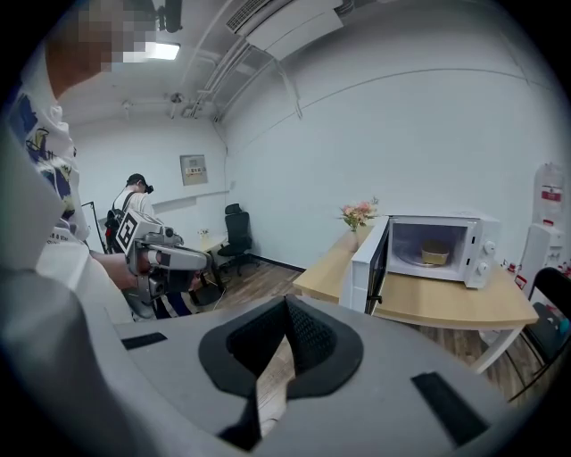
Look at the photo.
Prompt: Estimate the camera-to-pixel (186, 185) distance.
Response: 1.89 m

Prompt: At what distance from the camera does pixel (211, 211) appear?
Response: 2.25 m

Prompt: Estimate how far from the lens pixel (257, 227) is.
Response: 2.24 m

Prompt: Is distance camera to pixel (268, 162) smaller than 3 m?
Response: yes

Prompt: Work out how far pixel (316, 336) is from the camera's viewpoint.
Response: 0.07 m

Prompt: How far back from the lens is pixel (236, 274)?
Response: 2.07 m

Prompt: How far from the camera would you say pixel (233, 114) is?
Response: 1.94 m

